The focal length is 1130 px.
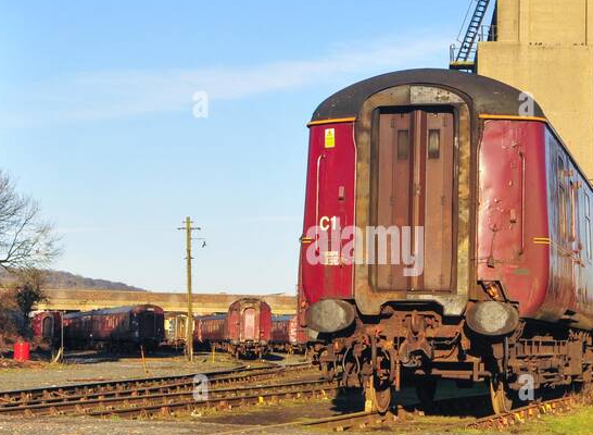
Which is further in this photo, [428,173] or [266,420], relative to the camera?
[266,420]

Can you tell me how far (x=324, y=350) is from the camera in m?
14.0

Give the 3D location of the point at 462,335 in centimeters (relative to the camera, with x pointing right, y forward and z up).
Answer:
(199, 1342, -141)

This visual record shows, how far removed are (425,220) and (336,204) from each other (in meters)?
1.10

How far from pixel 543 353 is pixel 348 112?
14.5ft

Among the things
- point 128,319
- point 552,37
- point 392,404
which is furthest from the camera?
point 128,319

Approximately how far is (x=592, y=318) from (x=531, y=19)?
28.4 meters

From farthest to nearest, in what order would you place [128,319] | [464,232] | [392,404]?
1. [128,319]
2. [392,404]
3. [464,232]

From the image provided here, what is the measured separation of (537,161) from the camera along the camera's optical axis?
1343 centimetres

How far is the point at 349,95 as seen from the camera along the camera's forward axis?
46.0ft

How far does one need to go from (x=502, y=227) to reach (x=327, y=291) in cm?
225

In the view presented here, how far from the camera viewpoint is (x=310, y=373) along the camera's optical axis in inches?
1169

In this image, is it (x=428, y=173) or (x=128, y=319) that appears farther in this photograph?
(x=128, y=319)

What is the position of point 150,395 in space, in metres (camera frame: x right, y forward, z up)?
(-2.75, 21.38, -3.36)

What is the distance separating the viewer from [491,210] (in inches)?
522

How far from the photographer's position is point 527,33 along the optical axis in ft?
145

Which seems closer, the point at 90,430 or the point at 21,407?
the point at 90,430

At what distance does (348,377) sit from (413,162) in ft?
9.54

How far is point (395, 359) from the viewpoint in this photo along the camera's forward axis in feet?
44.7

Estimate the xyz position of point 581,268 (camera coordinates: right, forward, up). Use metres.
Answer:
(4.19, 16.41, -0.74)

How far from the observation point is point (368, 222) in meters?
13.5

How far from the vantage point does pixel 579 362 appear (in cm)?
1772

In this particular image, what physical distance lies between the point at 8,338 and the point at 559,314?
4695 centimetres
